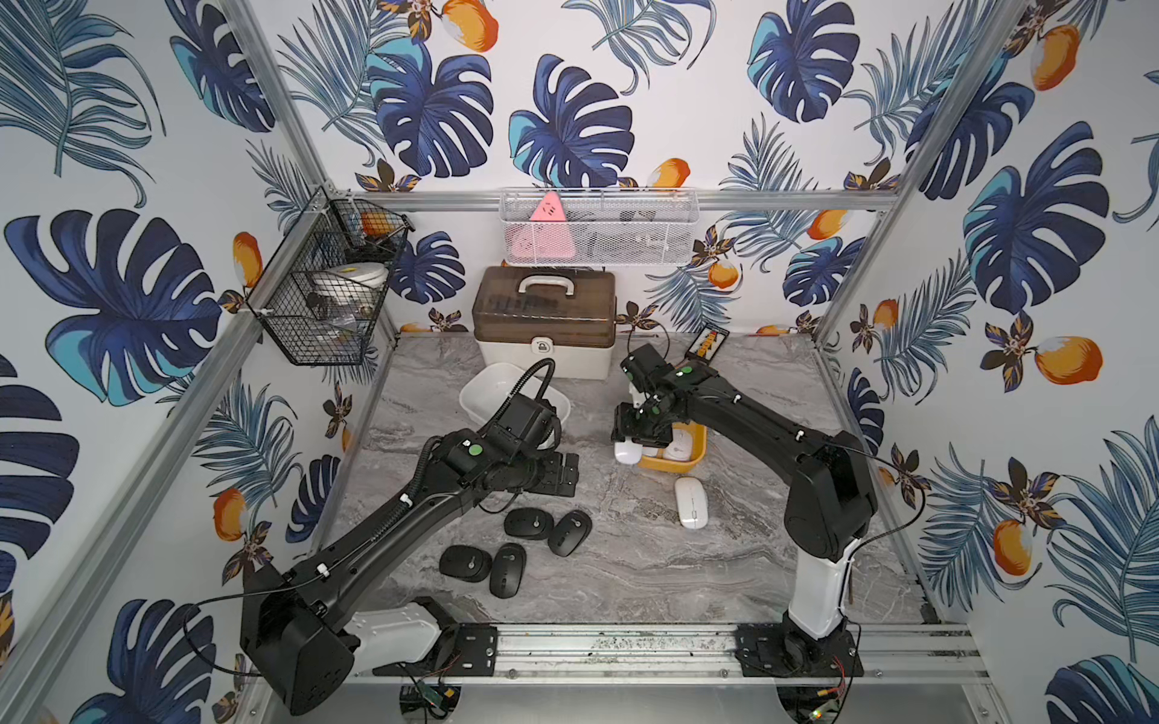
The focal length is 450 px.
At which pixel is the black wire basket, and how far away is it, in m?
(320, 303), 0.957 m
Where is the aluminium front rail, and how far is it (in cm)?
(527, 653), 77.2 cm
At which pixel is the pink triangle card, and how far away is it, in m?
(546, 236), 0.885 m
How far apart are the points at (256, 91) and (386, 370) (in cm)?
64.2
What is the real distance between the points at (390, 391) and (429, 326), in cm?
23.3
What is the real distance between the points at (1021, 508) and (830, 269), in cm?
62.6
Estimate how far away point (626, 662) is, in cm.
75.2
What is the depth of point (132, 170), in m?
0.55
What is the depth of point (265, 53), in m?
0.75
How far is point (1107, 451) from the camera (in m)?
0.57
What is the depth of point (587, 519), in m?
0.90
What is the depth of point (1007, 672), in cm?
72.8
